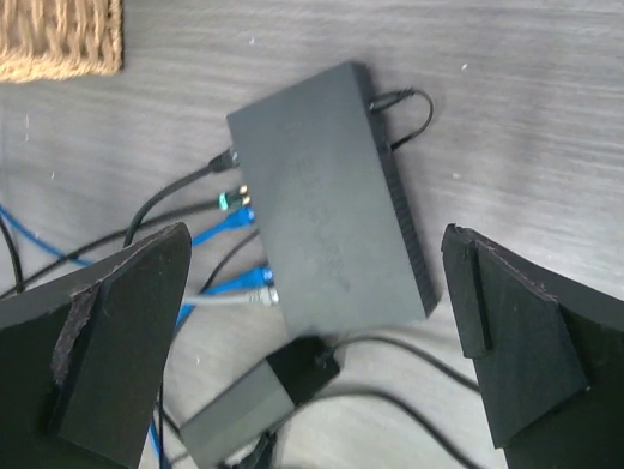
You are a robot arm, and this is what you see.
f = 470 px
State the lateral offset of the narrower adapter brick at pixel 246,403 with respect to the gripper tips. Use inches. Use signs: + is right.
-1.9
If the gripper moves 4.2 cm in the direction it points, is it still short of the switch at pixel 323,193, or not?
yes
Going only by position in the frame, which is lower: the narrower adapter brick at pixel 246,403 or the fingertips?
the narrower adapter brick at pixel 246,403
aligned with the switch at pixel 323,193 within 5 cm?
no
